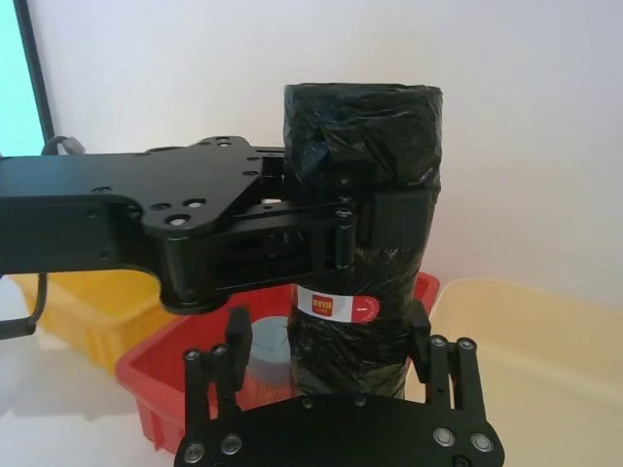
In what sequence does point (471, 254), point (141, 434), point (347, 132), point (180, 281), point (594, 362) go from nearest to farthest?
point (180, 281), point (347, 132), point (141, 434), point (594, 362), point (471, 254)

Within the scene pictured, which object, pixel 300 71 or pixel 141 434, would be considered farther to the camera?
pixel 300 71

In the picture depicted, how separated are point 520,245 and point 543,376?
12.9 centimetres

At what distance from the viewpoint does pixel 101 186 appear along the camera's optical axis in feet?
0.36

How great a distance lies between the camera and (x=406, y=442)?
101 mm

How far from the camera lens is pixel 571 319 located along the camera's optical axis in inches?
13.83

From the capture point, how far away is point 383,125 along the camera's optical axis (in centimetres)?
11.5

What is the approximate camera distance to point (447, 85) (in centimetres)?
37.1

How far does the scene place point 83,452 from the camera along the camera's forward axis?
27.6 cm

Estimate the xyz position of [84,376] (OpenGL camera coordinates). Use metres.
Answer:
(-0.200, -0.127, -0.339)

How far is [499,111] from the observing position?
35.6cm

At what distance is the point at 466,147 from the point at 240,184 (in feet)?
1.09

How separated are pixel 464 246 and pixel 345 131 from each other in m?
0.36

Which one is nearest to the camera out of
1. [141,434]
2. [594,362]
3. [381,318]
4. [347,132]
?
[347,132]

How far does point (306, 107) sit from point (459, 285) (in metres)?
0.30

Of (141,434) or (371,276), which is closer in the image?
(371,276)

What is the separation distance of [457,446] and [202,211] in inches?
3.57

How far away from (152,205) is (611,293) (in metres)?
0.43

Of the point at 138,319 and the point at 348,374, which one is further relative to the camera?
the point at 138,319

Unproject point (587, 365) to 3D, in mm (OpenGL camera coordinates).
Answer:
(260, -123, -354)

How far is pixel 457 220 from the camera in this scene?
1.407ft

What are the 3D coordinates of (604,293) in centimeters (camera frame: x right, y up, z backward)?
(28.9, -5.8, -37.2)

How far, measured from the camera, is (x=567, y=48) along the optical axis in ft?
1.04
